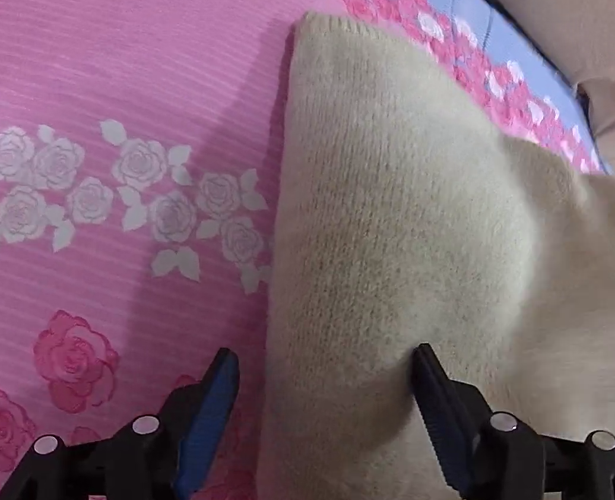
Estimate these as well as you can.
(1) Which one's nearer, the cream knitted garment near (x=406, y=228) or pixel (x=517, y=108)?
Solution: The cream knitted garment near (x=406, y=228) is in front.
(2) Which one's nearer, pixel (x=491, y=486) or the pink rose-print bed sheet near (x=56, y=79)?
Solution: Pixel (x=491, y=486) is in front.
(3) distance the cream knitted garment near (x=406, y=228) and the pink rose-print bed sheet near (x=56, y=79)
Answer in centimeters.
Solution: Straight line: 16.4 cm.
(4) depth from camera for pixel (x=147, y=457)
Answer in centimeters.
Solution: Depth: 6.3 cm.
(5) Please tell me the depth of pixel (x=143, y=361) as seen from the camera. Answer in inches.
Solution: About 5.1 in.
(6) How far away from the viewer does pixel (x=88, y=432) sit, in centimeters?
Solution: I'd estimate 11.1 cm.
